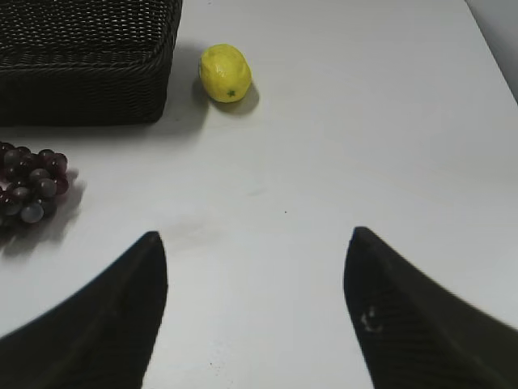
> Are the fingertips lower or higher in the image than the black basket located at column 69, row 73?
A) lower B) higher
A) lower
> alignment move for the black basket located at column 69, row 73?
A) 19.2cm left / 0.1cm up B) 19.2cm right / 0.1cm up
A) 19.2cm left / 0.1cm up
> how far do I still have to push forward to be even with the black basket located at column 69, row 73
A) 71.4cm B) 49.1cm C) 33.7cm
C) 33.7cm
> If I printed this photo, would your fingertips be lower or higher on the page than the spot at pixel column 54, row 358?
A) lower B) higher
B) higher
